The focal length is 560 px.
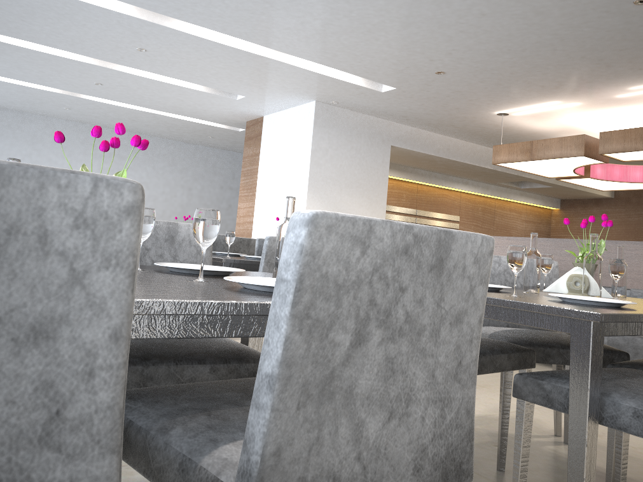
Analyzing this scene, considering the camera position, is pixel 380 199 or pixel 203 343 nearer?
pixel 203 343

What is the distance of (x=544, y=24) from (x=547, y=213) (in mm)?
8211

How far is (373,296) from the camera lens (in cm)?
71

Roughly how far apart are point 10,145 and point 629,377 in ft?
31.2

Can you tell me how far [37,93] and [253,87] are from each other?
3.33 meters

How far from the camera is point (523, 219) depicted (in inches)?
438

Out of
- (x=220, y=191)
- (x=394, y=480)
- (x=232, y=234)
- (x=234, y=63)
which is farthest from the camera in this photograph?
(x=220, y=191)

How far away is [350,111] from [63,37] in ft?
11.0

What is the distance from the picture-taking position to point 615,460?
5.56 ft

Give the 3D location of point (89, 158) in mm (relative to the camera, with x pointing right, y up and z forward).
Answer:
(-3954, 1406, 9522)

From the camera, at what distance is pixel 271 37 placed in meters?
4.74

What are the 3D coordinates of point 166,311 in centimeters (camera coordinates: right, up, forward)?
(-20, -9, 72)

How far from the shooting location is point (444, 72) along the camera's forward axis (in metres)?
5.26

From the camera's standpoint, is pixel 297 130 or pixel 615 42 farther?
pixel 297 130

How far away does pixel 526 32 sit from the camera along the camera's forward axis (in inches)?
164

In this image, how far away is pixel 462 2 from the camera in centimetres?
377

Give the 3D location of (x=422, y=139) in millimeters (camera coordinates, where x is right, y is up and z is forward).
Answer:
(1403, 1406, 7713)

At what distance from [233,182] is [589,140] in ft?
23.0

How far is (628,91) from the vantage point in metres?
5.36

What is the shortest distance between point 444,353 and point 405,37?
4126mm

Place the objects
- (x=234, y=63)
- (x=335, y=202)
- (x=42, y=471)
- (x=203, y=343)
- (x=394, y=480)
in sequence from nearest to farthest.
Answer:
1. (x=42, y=471)
2. (x=394, y=480)
3. (x=203, y=343)
4. (x=234, y=63)
5. (x=335, y=202)

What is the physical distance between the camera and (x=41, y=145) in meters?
9.08

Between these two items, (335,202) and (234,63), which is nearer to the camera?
(234,63)
